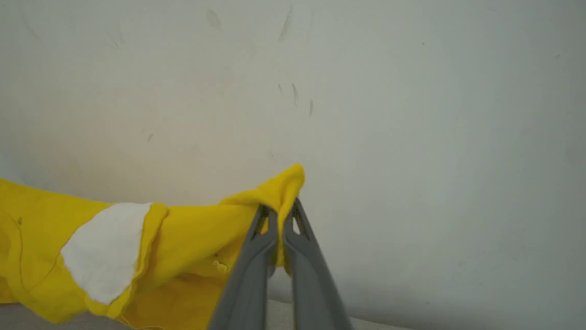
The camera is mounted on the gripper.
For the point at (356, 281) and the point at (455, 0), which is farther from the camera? The point at (356, 281).
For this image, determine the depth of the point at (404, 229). 13.7 inches.
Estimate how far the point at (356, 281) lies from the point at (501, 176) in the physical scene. 10.1 inches.
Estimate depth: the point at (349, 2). 8.3 inches.
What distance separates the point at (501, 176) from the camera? 11.5 inches.
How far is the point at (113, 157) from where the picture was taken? 12.3 inches.
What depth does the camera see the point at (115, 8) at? 8.7 inches.
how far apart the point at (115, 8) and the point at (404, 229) 16.1 inches.
